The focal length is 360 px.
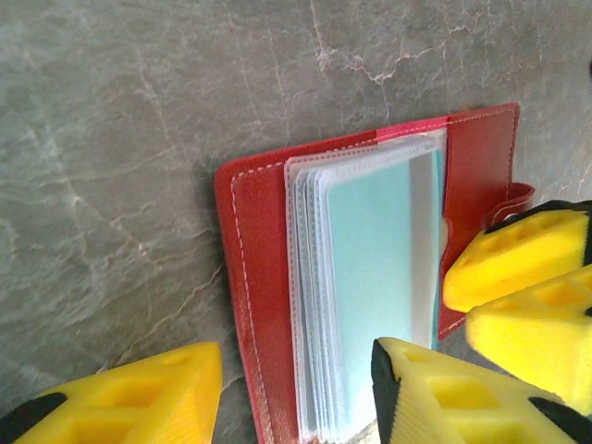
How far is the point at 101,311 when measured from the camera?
0.079 meters

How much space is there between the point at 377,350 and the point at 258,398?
0.132 feet

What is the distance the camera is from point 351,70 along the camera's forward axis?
0.362 ft

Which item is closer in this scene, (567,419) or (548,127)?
(567,419)

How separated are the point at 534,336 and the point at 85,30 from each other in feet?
0.472

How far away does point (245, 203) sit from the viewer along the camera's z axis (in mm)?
89

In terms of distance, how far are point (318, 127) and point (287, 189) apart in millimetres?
25

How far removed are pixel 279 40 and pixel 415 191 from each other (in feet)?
0.203

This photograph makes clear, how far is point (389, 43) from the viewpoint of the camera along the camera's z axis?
0.119 metres

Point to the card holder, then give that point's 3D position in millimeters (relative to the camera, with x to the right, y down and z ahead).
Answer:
[249,277], at (-11, 14, 93)

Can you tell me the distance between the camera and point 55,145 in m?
0.068

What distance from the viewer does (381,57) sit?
11.7cm

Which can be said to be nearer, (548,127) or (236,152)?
(236,152)

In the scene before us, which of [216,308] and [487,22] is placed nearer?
[216,308]

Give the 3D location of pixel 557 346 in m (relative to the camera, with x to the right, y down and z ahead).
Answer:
(0.081, 0.038, 0.110)

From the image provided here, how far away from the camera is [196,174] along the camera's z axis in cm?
8.6

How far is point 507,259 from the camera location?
0.152 meters

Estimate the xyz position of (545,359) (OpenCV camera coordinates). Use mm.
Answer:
(80, 43, 114)
